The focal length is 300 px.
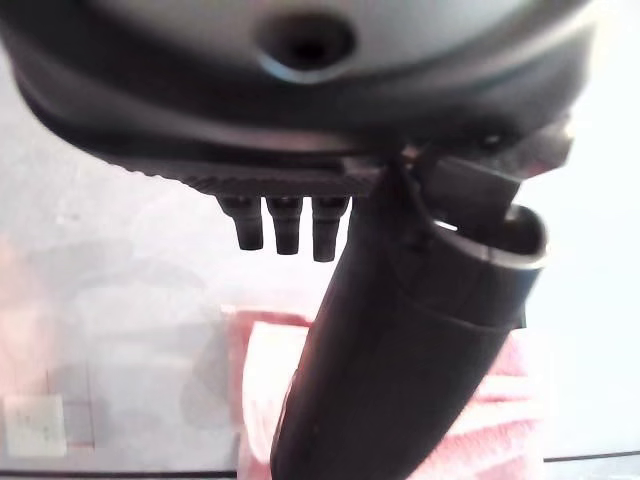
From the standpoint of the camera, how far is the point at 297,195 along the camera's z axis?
82 millimetres

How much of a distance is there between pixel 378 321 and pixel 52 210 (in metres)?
0.493

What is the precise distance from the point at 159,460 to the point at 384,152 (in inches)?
19.88

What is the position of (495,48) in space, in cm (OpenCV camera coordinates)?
(2.5, -2.9, 4.3)

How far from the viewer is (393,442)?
0.077m

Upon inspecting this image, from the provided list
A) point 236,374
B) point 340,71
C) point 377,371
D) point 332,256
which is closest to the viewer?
point 340,71

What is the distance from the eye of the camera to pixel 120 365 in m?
0.397

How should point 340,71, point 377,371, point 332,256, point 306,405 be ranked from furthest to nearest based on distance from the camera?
point 332,256 → point 306,405 → point 377,371 → point 340,71

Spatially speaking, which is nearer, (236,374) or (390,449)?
(390,449)

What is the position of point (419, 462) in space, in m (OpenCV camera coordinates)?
(0.026, 0.056, 0.080)

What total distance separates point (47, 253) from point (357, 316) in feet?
1.625

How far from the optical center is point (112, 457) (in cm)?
39.9

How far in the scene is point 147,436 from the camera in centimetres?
39.8

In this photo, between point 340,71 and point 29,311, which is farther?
point 29,311

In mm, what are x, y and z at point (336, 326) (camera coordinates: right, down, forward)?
(3, 17, 69)

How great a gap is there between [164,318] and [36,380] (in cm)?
20.7

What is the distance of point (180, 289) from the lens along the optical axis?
0.382 metres

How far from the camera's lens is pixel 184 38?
4.4 centimetres

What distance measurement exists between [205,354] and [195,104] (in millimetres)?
391

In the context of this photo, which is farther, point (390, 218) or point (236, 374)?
point (236, 374)

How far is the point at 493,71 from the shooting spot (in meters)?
0.045

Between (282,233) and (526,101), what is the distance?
121 mm

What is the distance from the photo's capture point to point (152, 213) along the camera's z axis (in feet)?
1.237
